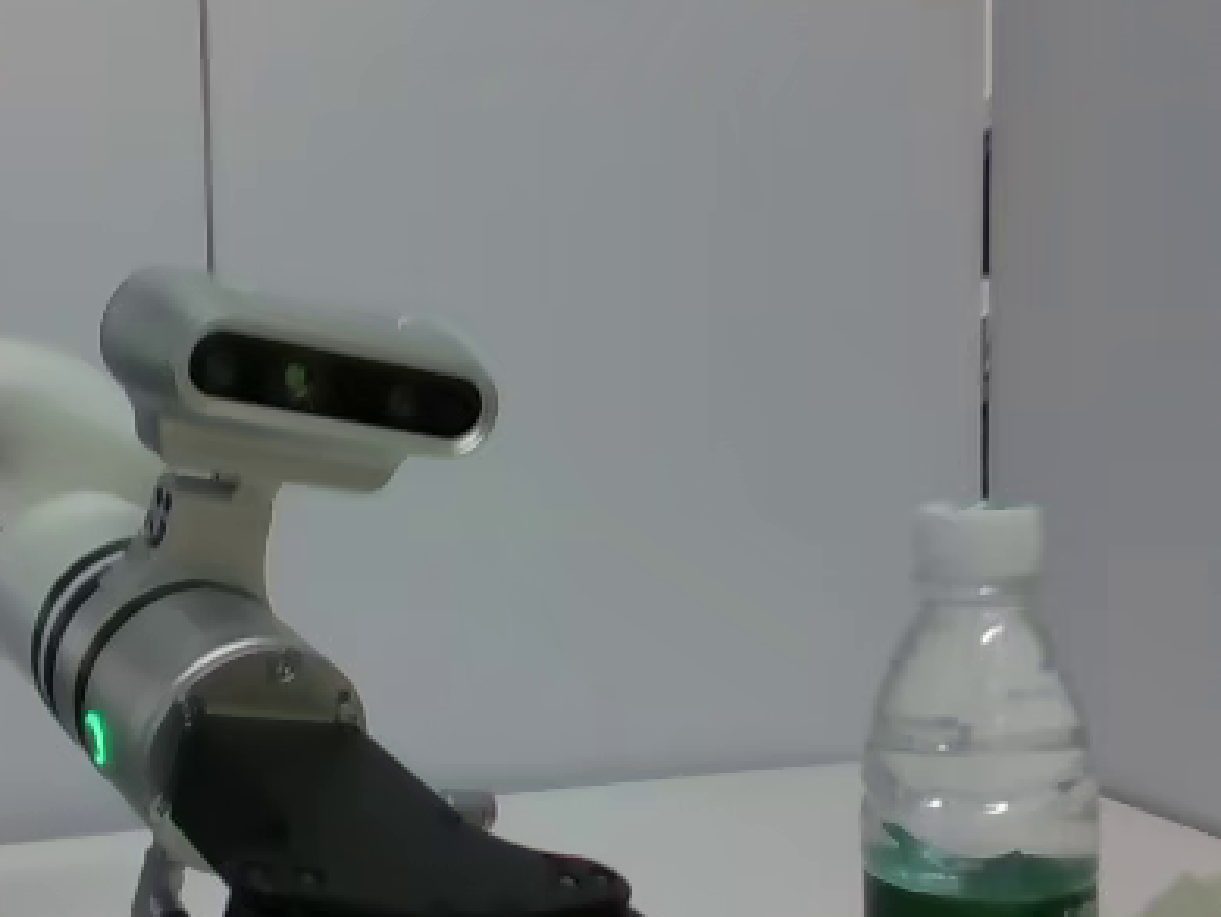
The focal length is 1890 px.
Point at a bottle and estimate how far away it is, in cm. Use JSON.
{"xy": [981, 787], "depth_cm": 48.2}
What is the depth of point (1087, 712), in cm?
91.3
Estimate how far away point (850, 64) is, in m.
0.95
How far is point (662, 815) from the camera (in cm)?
86.7
